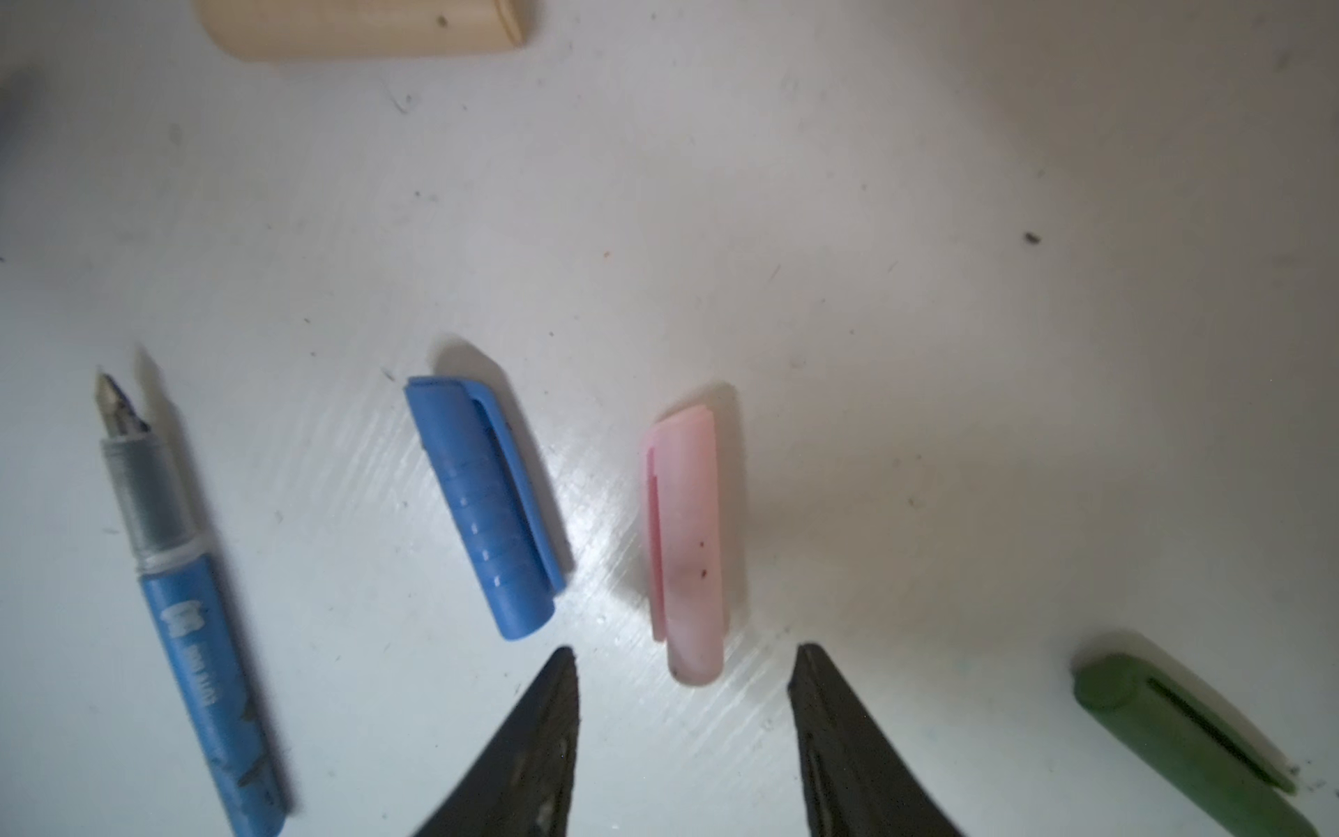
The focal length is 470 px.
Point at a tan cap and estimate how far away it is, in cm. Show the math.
Position in the image: (262, 30)
Edge pixels: (206, 30), (523, 30)
Span in the image = 523 - 206 = 317 px
True span ~ 5.8 cm
Depth = focal length * true span / span in the image = 470 * 5.8 / 317 = 8.6 cm
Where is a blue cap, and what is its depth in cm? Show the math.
Position in the image: (453, 405)
Edge pixels: (442, 377), (543, 623)
Span in the image = sqrt((543 - 442)**2 + (623 - 377)**2) = 266 px
True span ~ 5.5 cm
Depth = focal length * true span / span in the image = 470 * 5.5 / 266 = 9.7 cm
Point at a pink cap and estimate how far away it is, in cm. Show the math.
Position in the image: (681, 440)
Edge pixels: (677, 413), (690, 684)
Span in the image = sqrt((690 - 677)**2 + (684 - 413)**2) = 271 px
True span ~ 6.0 cm
Depth = focal length * true span / span in the image = 470 * 6.0 / 271 = 10.4 cm
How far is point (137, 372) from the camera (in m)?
0.109
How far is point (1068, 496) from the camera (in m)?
0.101
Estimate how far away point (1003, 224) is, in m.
0.092
